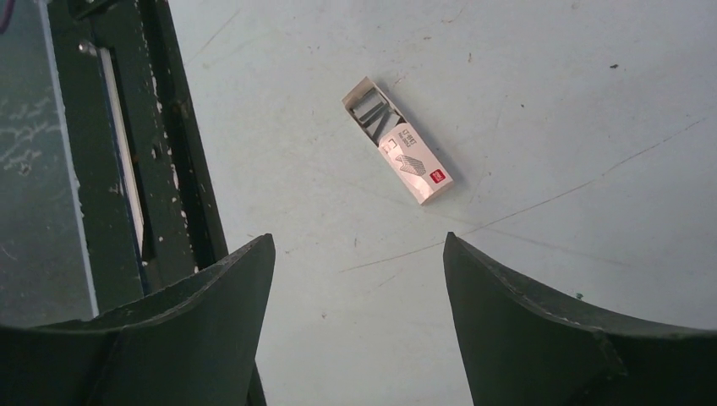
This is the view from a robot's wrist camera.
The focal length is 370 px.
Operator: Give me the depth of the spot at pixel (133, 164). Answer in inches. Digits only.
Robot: 14.0
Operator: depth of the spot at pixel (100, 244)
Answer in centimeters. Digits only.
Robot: 35.4
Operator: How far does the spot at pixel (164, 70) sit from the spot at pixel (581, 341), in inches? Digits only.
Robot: 16.3
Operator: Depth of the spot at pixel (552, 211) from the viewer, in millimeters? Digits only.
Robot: 247
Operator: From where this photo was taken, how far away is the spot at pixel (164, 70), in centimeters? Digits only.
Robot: 36.2
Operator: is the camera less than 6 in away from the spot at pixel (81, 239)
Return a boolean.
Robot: false
